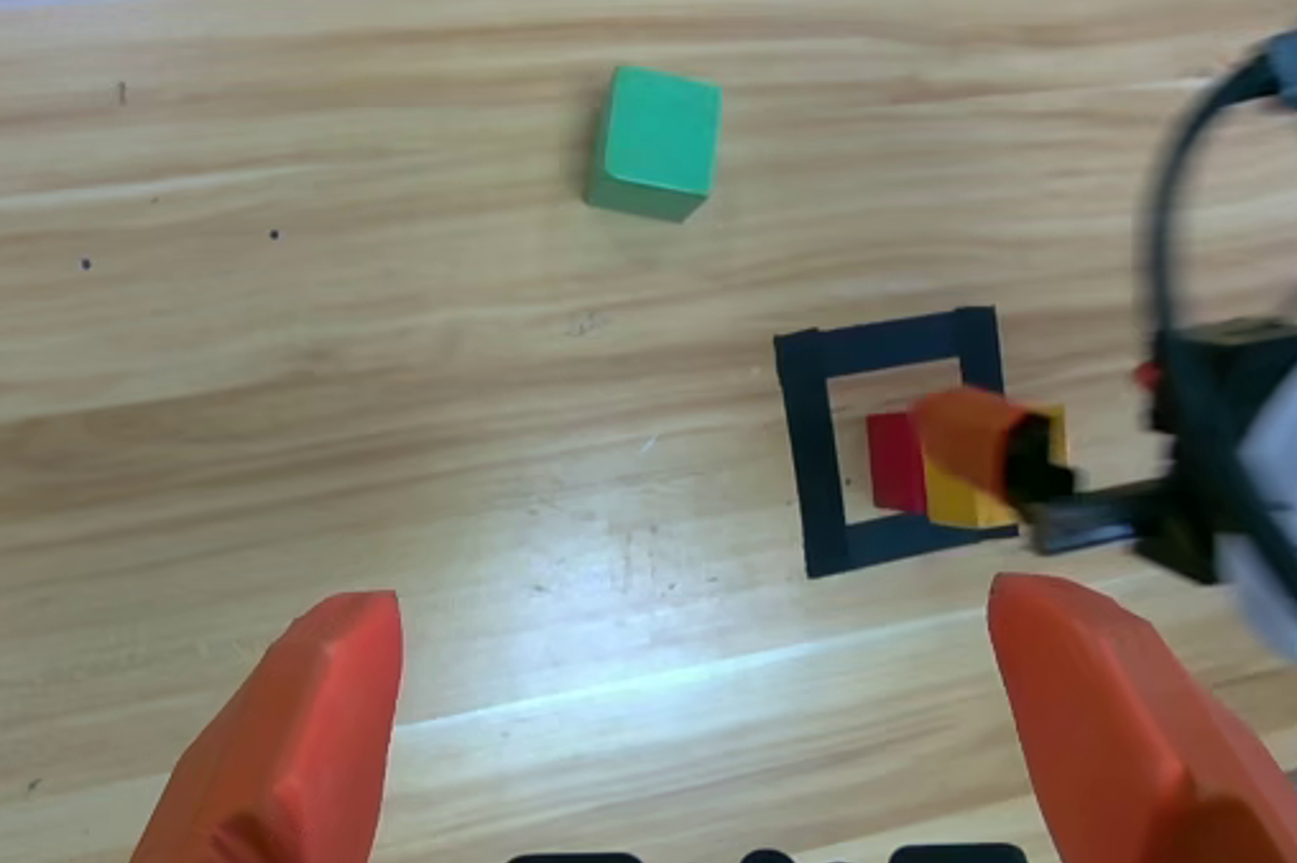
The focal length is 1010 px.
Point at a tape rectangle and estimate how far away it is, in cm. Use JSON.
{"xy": [825, 468], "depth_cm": 42.7}
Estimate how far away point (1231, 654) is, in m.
0.476
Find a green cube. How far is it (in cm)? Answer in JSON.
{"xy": [659, 146], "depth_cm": 36.0}
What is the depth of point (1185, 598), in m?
0.468
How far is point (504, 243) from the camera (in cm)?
39.2
